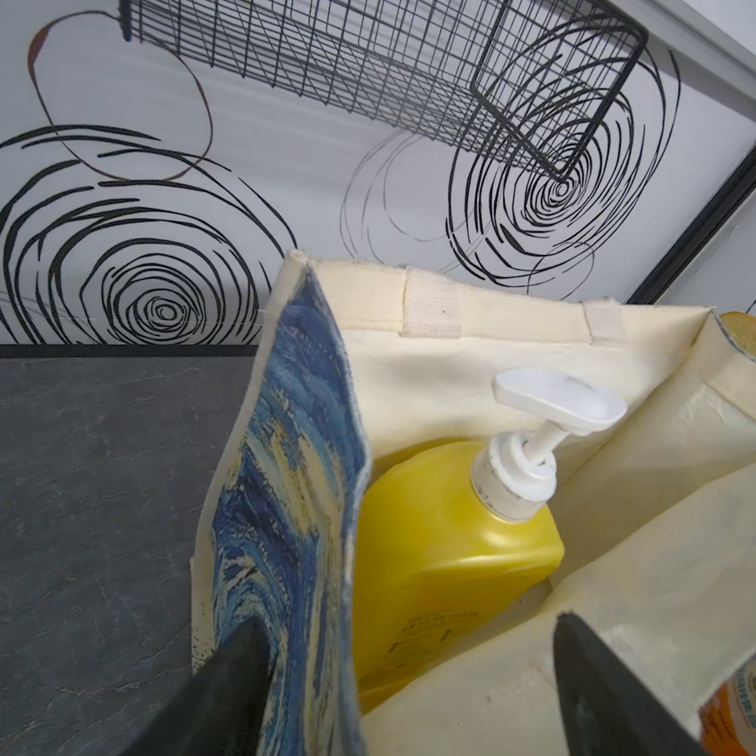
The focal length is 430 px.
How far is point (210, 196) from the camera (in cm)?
41.2
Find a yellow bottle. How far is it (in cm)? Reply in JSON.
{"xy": [458, 534], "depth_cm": 19.5}
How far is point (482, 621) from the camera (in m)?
0.229
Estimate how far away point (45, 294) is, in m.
0.413
